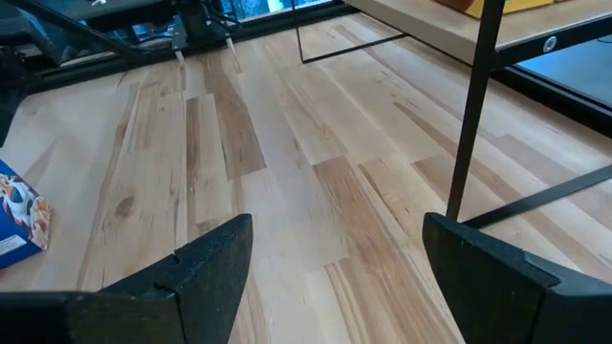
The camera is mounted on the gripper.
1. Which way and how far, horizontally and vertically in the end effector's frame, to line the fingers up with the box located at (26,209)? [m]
0.282 to the left, 0.080 down
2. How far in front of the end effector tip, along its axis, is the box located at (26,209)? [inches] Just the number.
6.5
